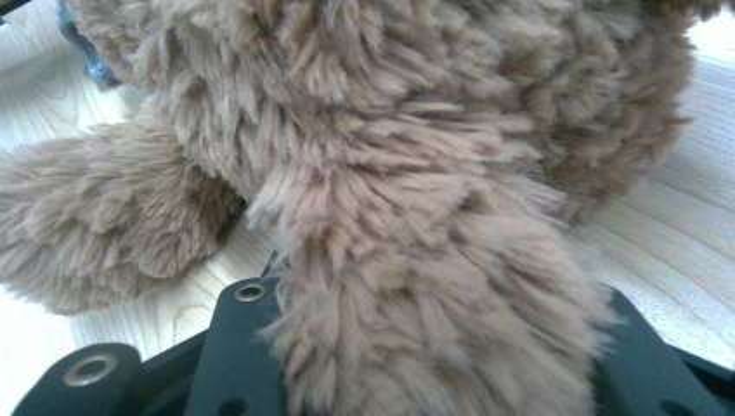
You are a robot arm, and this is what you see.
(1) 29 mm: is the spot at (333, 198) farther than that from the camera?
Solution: Yes
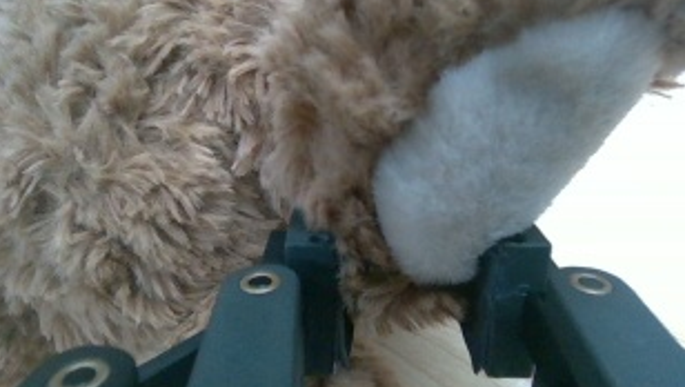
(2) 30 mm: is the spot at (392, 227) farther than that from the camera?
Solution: Yes
